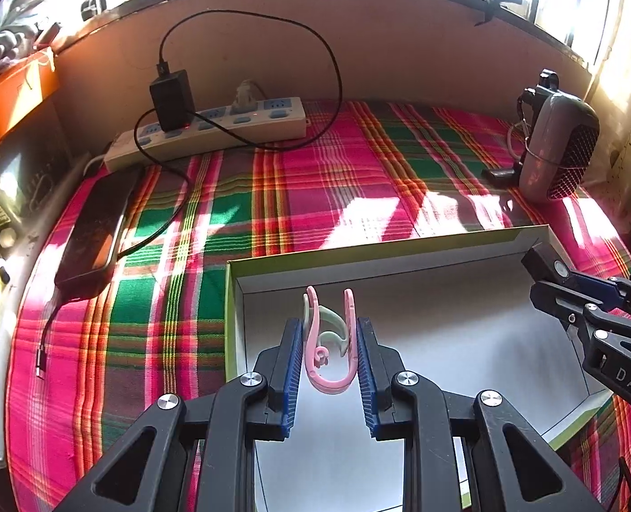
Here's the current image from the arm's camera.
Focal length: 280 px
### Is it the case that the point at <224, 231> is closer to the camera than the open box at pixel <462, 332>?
Nope

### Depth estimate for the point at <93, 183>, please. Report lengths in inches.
10.4 inches

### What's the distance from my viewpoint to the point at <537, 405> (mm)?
117 millimetres

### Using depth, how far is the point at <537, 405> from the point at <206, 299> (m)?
0.233 metres

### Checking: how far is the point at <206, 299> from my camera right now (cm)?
17.0 centimetres

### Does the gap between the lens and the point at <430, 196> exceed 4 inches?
Yep

